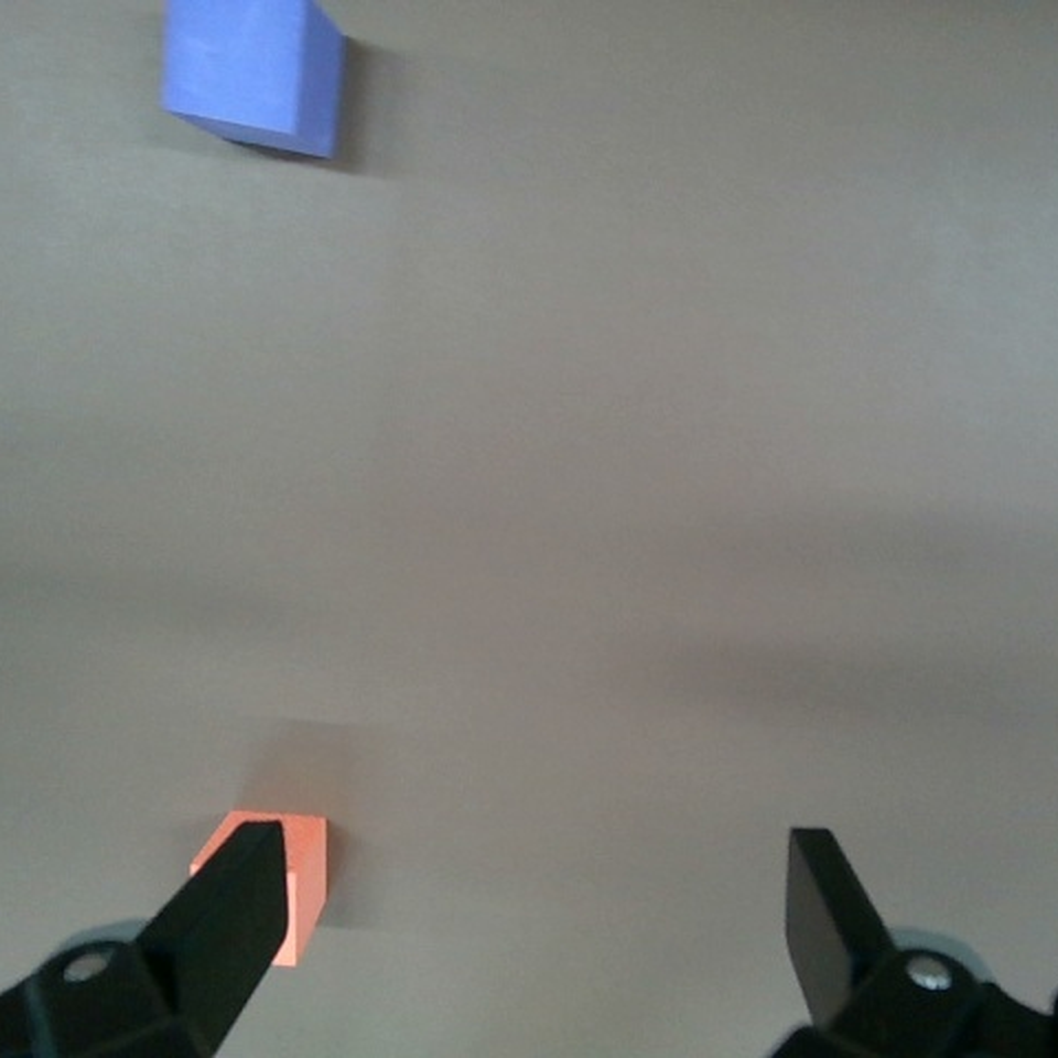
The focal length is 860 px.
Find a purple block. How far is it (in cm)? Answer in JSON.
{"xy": [247, 69], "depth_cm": 38.3}
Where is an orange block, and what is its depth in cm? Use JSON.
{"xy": [307, 889], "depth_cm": 51.0}
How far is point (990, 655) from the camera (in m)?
0.525
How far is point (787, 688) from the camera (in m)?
0.527
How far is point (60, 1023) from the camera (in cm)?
9.5
